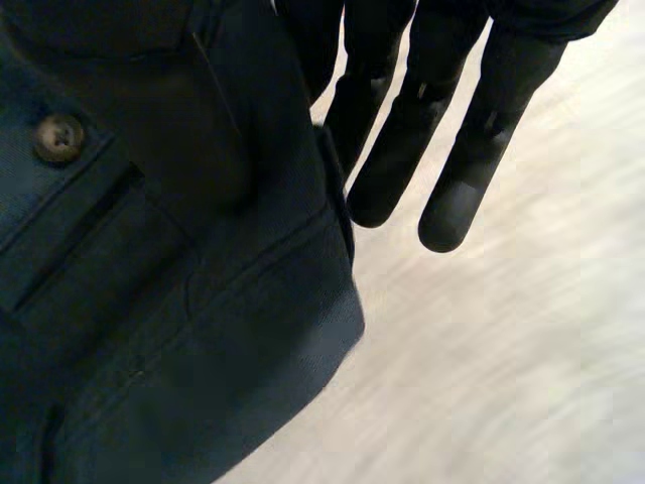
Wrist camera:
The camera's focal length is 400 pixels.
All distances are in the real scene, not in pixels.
Q1. How far is the spot at (456, 193) to the spot at (362, 256)? Tell me briefly.
A1. Just about 8.2 inches.

Q2. I want to know how far the spot at (456, 193) is from the camera. Tell me briefly.
A2. Roughly 5.0 inches from the viewpoint.

Q3. please estimate depth for the spot at (362, 256)
Tell me briefly.
A3. 13.2 inches.

Q4. At what distance from the camera does the spot at (372, 77) appear? Answer in a sentence.
A4. The spot at (372, 77) sits about 5.3 inches away.

